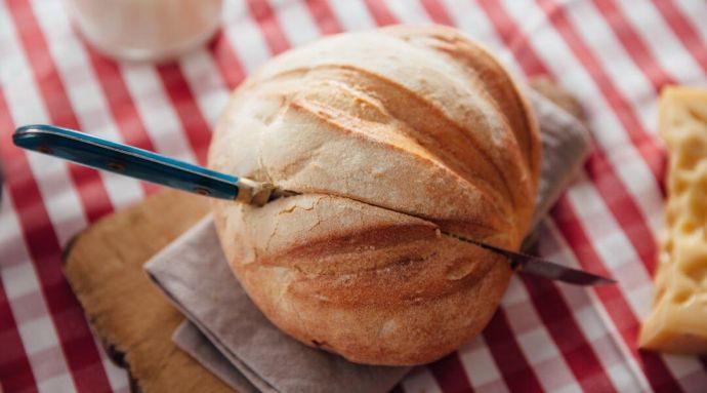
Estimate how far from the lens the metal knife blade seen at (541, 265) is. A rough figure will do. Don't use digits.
fifty-eight centimetres

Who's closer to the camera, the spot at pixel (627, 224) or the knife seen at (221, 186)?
the knife seen at (221, 186)

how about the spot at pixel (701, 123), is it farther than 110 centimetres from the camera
no

